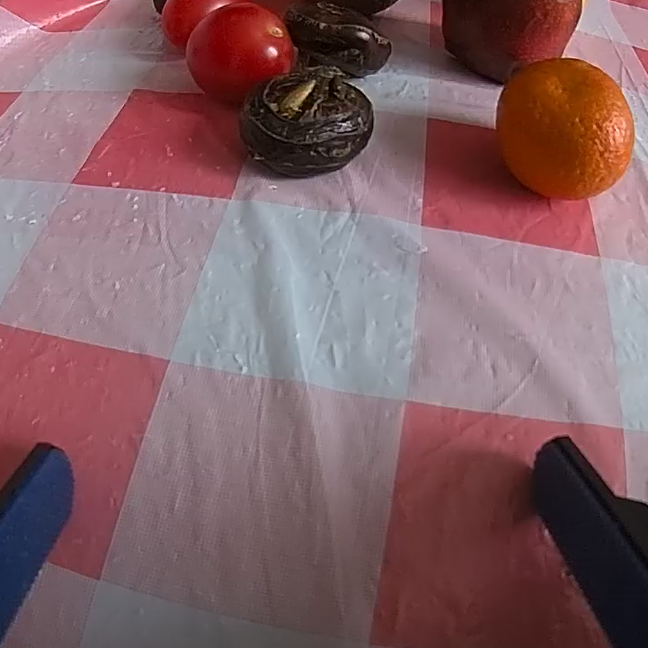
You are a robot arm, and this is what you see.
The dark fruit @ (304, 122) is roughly 4.1cm across.
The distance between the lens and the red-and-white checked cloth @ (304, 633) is 9.5cm.
